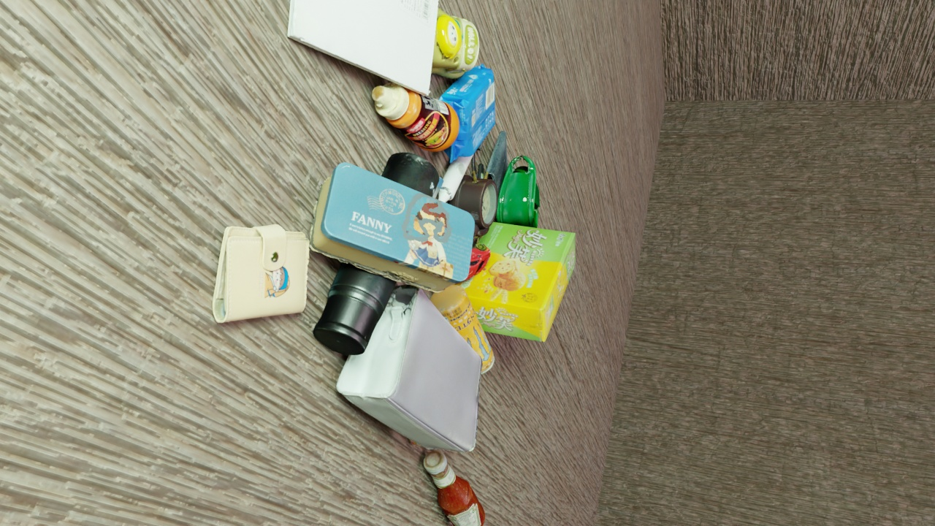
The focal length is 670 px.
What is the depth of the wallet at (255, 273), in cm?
62.0
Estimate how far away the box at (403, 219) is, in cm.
70.6
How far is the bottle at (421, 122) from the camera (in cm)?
82.4
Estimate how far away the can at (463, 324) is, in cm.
101.0
